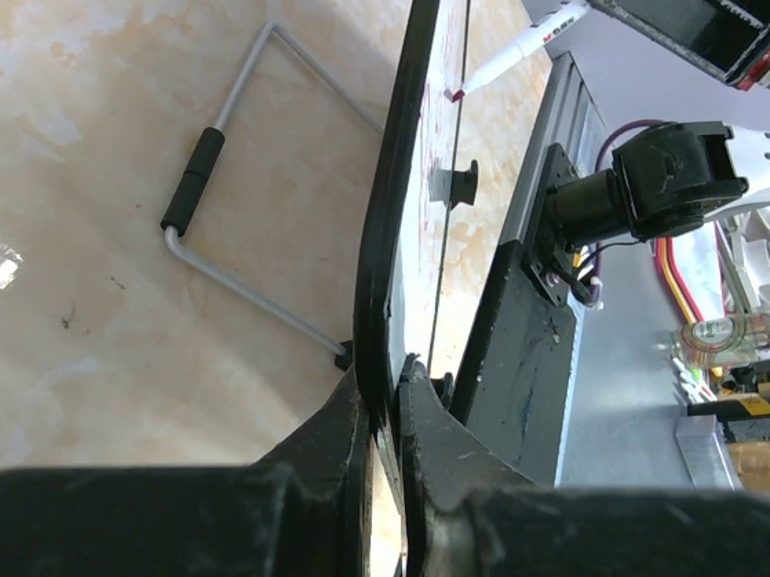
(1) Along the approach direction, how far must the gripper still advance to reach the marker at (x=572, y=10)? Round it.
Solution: 6 in
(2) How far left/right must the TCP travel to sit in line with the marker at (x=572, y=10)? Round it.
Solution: right: 3 in
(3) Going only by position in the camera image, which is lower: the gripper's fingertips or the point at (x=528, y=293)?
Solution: the gripper's fingertips
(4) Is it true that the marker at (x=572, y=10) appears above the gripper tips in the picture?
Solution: yes
